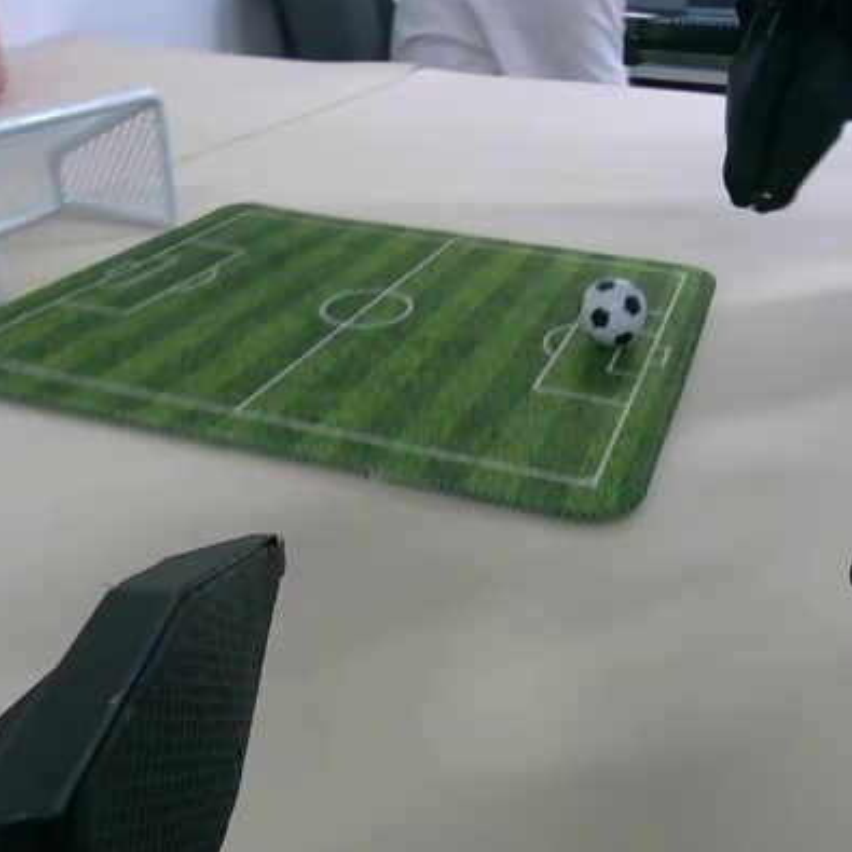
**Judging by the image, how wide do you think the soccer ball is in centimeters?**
2.1 cm

